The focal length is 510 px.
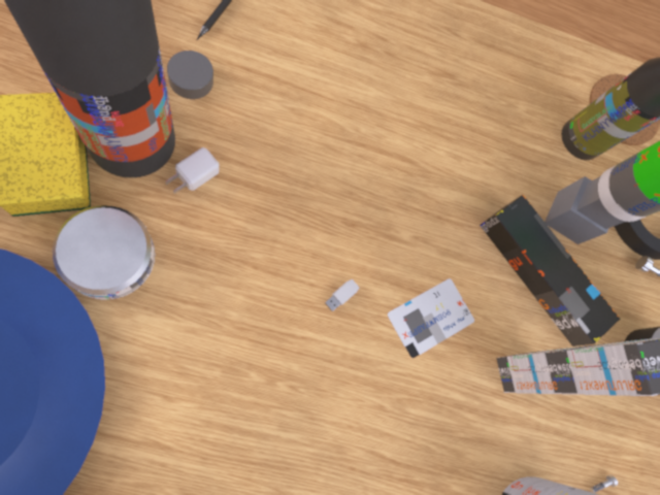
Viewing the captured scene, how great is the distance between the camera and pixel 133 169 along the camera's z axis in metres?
0.502

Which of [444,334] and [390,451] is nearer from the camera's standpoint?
[390,451]

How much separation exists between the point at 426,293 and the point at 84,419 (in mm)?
352

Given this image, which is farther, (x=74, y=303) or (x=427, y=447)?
(x=427, y=447)

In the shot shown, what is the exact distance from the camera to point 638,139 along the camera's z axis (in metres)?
0.667

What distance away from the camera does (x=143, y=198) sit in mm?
517

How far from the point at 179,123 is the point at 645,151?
466mm

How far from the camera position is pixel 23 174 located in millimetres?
462

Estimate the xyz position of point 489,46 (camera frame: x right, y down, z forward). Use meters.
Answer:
(0.208, -0.261, 0.661)

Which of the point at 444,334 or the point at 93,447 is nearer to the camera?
the point at 93,447

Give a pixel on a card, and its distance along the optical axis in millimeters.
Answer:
[430, 318], 546 millimeters

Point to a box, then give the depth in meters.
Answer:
[550, 272], 0.549 meters

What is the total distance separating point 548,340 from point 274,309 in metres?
0.308

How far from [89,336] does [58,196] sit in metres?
0.131

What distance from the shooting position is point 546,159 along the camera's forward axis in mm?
633

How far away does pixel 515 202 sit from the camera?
0.563m

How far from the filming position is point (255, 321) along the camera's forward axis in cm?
50.8

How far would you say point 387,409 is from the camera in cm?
51.2

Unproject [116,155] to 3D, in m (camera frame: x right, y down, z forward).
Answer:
(-0.197, -0.085, 0.468)

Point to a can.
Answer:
(103, 252)
